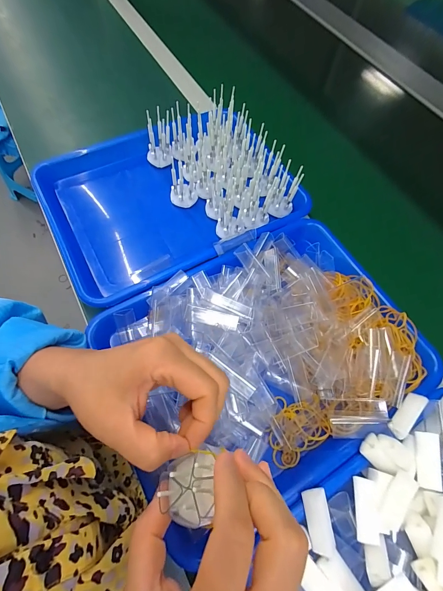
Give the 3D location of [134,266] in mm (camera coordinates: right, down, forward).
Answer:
(-114, -40, 380)

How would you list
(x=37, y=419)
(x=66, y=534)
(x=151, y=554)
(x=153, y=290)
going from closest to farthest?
(x=151, y=554) < (x=66, y=534) < (x=37, y=419) < (x=153, y=290)

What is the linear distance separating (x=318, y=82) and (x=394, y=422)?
1.42 meters

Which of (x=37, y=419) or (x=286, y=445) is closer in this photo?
(x=37, y=419)

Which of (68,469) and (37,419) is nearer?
(68,469)

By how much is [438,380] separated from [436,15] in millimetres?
1471

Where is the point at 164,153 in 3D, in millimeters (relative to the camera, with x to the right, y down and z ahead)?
(-88, -218, 438)

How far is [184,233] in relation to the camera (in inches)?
16.02

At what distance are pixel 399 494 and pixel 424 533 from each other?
2.9cm

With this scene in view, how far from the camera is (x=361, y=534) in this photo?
25.0cm

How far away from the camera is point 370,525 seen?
0.25 m

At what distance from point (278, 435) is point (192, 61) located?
1158mm

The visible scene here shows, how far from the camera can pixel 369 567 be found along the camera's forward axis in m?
0.24

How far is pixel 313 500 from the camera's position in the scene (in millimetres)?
258

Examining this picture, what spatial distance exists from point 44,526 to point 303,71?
148.2cm

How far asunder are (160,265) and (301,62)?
3.885ft

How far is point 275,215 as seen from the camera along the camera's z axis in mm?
422

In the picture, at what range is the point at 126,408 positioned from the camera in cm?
17.8

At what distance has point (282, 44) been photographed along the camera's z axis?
98.8cm

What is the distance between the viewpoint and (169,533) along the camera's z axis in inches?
6.85

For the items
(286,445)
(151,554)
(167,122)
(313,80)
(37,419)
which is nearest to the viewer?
(151,554)

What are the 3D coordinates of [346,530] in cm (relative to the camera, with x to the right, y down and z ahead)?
(11.2, 21.0, 27.1)

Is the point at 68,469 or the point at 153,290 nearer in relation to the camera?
the point at 68,469
